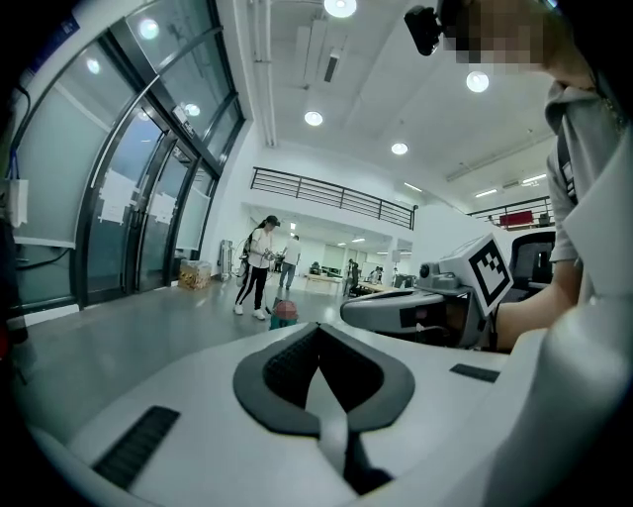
Do you see a person anywhere?
Answer: Yes.
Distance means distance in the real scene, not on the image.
Estimate the distance that separates point <252, 301> and point <312, 121>. Reply in plain English.
Answer: Approximately 16.4 ft.
